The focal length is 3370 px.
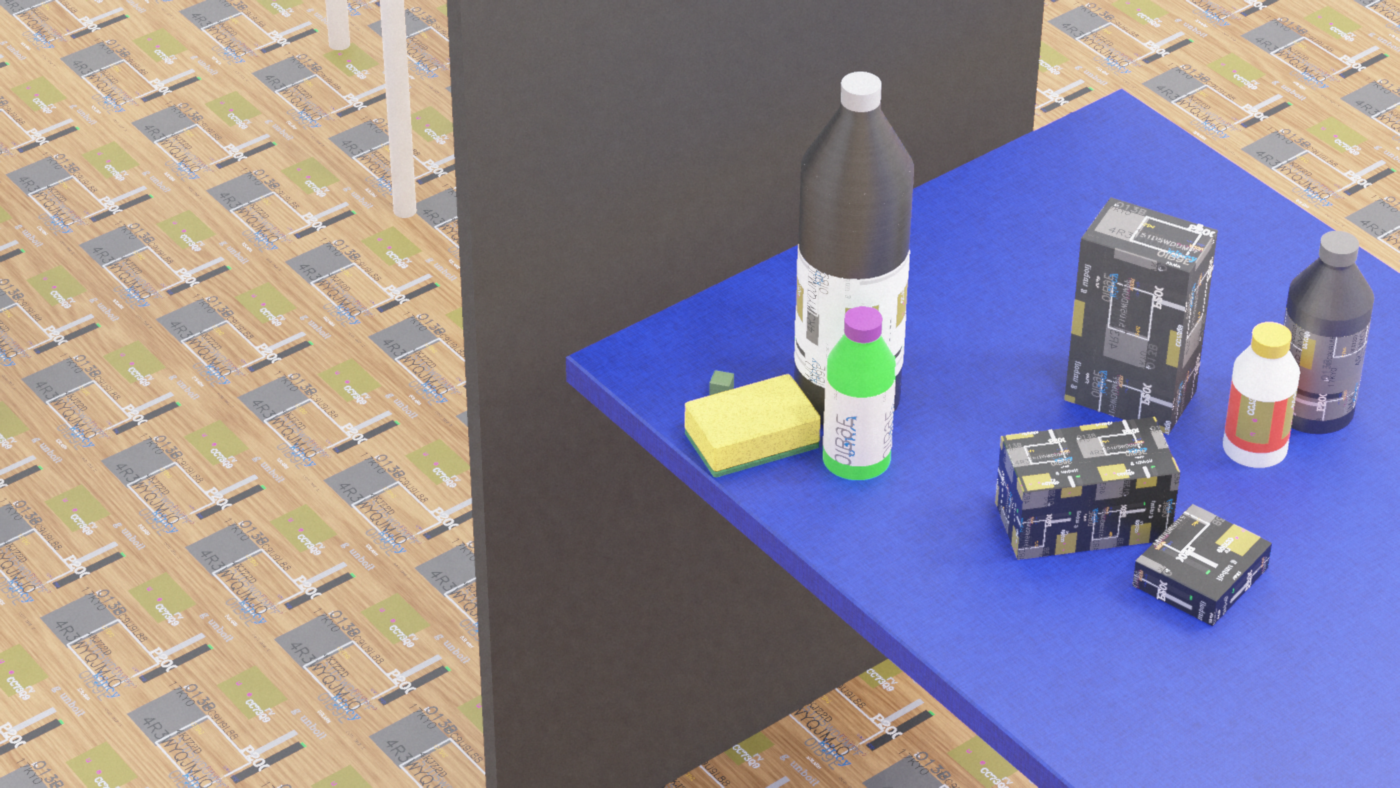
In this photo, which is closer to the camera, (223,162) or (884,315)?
(884,315)

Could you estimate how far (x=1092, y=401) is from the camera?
2751 millimetres

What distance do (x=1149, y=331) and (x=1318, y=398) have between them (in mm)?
153

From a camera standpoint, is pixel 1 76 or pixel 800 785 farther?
pixel 1 76

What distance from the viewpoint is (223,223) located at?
4.17 meters

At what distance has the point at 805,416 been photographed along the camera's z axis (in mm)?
2696

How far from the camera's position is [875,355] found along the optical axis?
2621 millimetres

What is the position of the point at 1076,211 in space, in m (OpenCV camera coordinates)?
(0.331, -0.160, 2.961)

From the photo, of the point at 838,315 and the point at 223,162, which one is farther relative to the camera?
the point at 223,162

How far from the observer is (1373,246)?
4.15 m

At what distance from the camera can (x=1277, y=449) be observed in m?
2.70

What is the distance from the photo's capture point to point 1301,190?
423.6 centimetres

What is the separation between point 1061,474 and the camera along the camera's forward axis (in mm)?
2589

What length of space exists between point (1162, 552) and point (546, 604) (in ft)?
2.53

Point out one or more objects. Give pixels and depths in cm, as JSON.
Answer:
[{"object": "sponge", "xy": [752, 425], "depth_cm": 268.8}, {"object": "box", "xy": [1202, 564], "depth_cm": 257.6}]

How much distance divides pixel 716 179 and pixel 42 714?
3.359 feet

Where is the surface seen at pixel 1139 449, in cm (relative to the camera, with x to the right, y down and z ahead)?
(34.0, 4.3, 261.2)

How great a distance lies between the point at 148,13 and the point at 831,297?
209.4 centimetres
